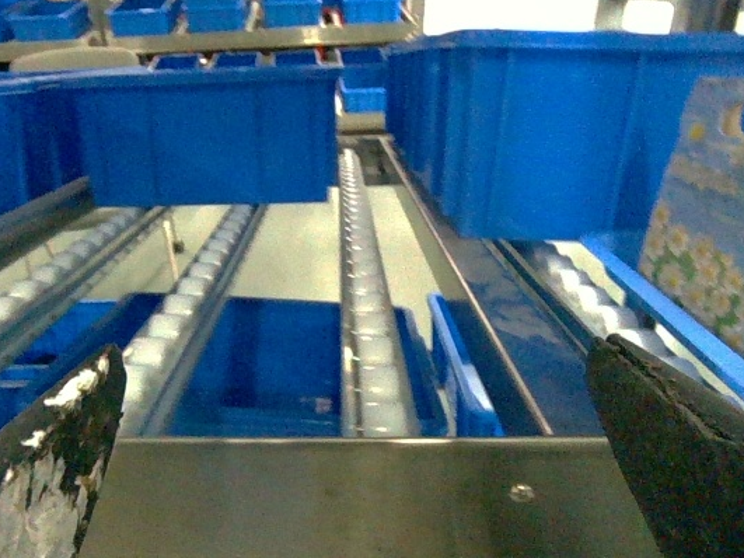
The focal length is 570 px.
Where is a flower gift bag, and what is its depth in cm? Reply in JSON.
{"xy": [697, 239], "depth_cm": 34.5}
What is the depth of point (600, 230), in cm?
48.1
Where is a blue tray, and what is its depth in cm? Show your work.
Pixel: (174, 138)
Edges: (83, 140), (334, 133)
Size in pixels = √((334 − 83)² + (140 − 133)²) = 251 px
Real size ≈ 32.4 cm
Depth = focal length × real size ÷ size in pixels = 570 × 32.4 ÷ 251 = 73.6 cm
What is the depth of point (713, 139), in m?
0.335
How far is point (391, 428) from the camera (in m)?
0.283
